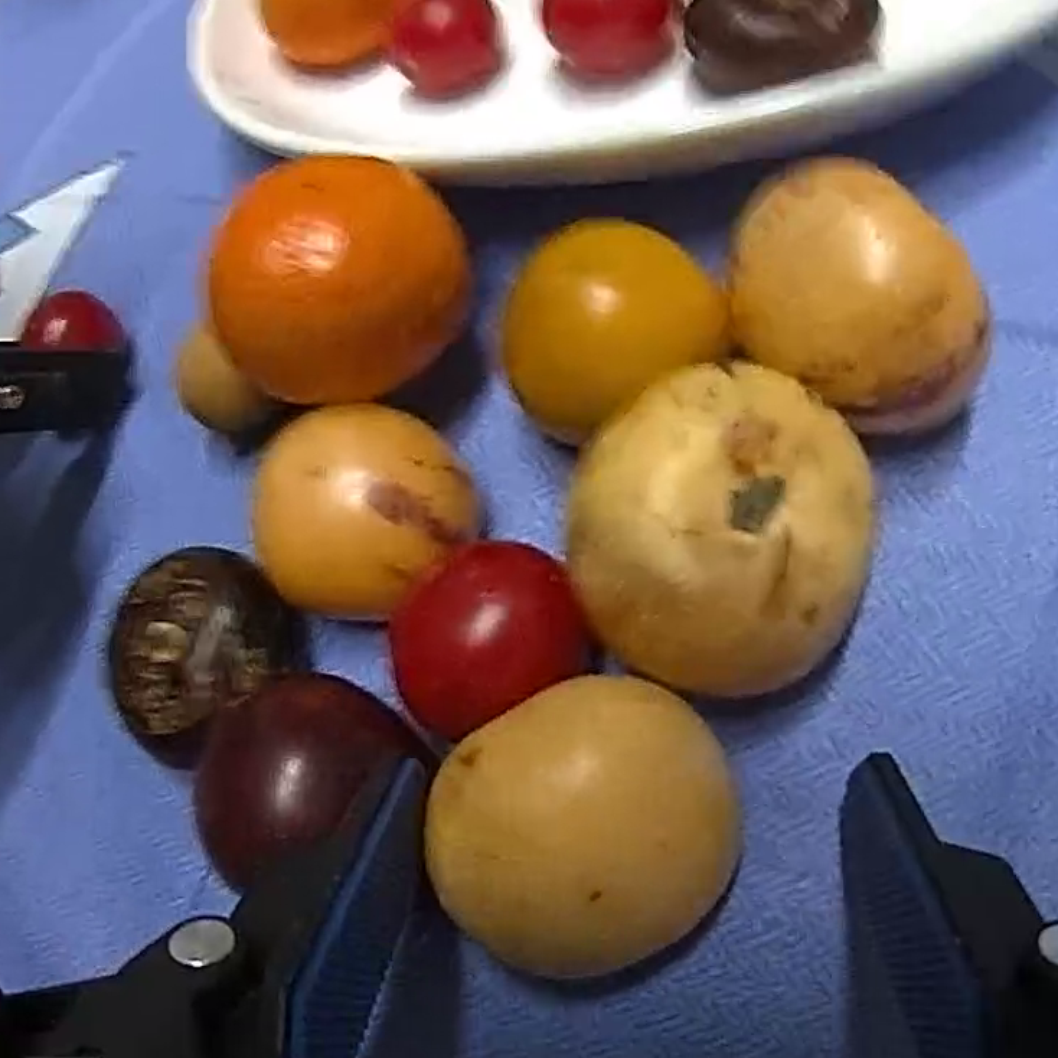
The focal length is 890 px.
A person facing the same way as the camera: which side of the yellow tomato at <611, 304> is the mandarin at <339, 271> on for them, right or left?
=> Left
From the camera's view, the space between the mandarin at <339, 271> and the tan round fruit at <578, 825> lies on which side of the tan round fruit at <578, 825>, left or right?
=> Left
